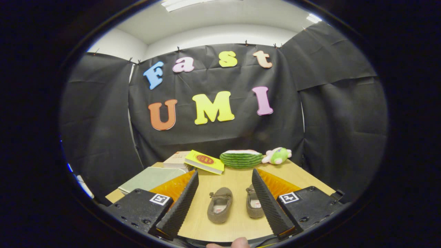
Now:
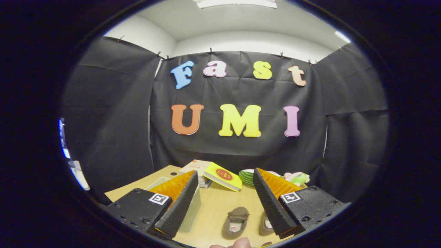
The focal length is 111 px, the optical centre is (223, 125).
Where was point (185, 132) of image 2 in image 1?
[164, 128]
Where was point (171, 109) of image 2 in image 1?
[148, 109]
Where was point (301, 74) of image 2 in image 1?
[266, 57]
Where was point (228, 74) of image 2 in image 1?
[196, 67]
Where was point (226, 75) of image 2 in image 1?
[194, 69]
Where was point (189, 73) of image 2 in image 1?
[160, 73]
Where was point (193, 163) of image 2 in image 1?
[176, 154]
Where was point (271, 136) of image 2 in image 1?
[245, 117]
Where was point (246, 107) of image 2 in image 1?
[217, 94]
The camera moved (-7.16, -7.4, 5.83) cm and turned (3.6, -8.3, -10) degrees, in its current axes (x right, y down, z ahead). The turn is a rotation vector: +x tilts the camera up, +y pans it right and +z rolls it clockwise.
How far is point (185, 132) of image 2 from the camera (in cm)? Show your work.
In image 1: (164, 128)
Lens distortion: too large to triangulate
Estimated depth ≈ 94.7 cm
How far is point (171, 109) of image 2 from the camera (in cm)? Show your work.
In image 1: (148, 109)
Lens distortion: too large to triangulate
Estimated depth ≈ 98.0 cm
